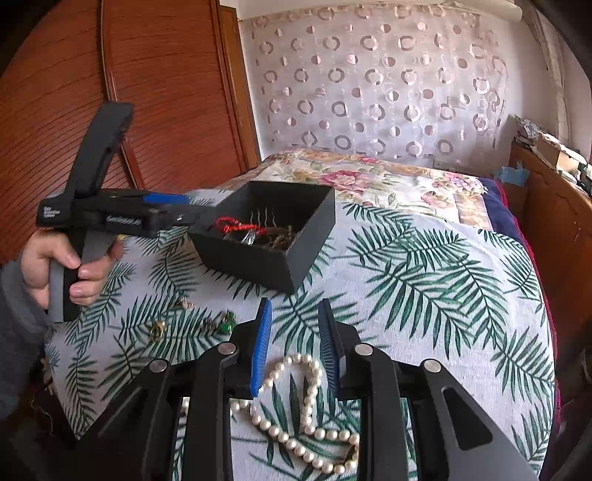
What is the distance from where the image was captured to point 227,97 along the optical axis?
3.510 feet

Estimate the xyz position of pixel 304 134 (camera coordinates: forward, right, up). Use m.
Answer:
(2.005, 0.090, 1.108)

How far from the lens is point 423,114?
1.41m

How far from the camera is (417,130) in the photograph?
1.52 m

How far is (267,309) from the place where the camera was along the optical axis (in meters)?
0.11

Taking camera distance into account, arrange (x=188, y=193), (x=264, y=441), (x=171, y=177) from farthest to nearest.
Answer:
(x=171, y=177)
(x=188, y=193)
(x=264, y=441)

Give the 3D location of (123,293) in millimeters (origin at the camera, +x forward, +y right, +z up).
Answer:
(250, -242, -61)

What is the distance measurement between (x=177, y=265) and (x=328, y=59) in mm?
2047

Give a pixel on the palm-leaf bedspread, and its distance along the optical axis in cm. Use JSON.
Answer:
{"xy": [425, 281], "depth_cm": 20.5}

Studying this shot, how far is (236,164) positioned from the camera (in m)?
1.33

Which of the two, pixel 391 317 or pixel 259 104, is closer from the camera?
pixel 391 317

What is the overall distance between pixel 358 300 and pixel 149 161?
1005 millimetres

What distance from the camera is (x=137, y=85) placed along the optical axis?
0.59m

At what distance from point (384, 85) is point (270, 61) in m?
1.08

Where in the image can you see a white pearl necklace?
[306,403]

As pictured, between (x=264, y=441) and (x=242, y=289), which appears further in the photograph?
(x=242, y=289)

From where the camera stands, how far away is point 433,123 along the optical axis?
1.41 meters

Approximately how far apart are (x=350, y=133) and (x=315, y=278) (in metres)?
1.96

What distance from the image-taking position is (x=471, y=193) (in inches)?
33.95
